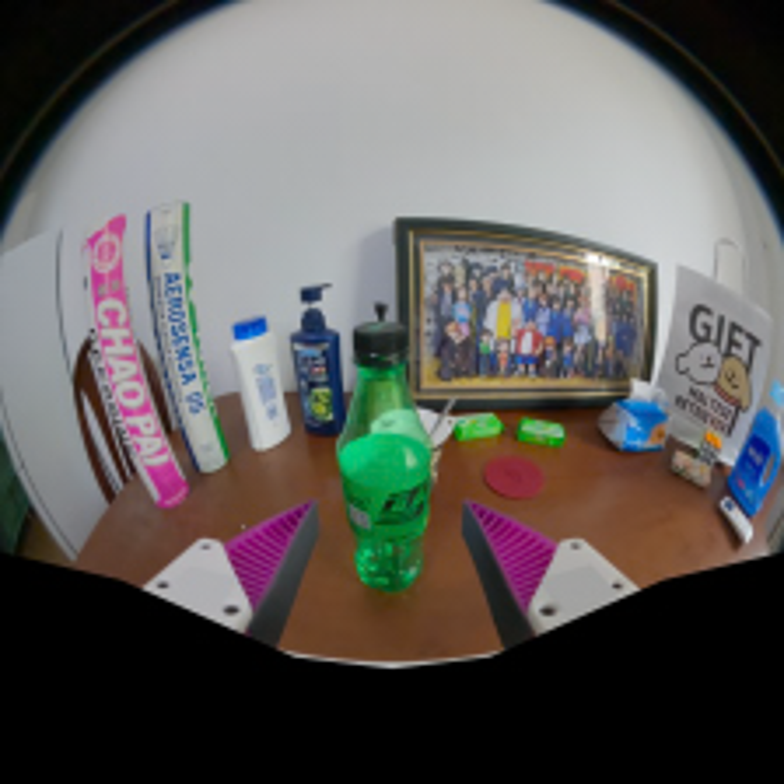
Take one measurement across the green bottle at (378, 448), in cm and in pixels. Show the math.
Physical size: about 5.8 cm
Edge pixels: (337, 448), (428, 448)
Size in pixels = 428 - 337 = 91 px
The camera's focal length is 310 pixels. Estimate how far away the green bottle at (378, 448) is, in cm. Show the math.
Depth = focal length * physical size / size in pixels = 310 * 5.8 / 91 = 19.8 cm
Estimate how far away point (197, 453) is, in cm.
38.6
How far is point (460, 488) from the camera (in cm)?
39.2
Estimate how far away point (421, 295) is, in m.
0.52
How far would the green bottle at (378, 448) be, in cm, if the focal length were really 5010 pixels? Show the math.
Depth = focal length * physical size / size in pixels = 5010 * 5.8 / 91 = 319.3 cm
